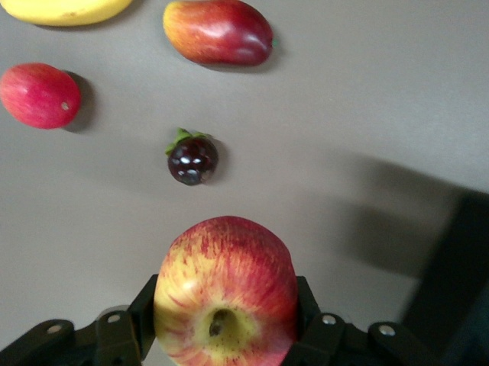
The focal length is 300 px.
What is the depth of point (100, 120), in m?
0.39
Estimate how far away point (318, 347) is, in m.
0.09
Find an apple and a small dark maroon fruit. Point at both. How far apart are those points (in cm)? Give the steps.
Apple: at (226, 295), depth ≈ 12.2 cm
Small dark maroon fruit: at (192, 154), depth ≈ 33.7 cm
Gap across the image ≈ 9.7 cm
Depth gap = 33.7 - 12.2 = 21.5 cm
Straight-line distance = √(gap across the image² + depth gap²) = √(9.7² + 21.5²) = 23.6 cm
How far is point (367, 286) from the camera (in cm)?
40.7
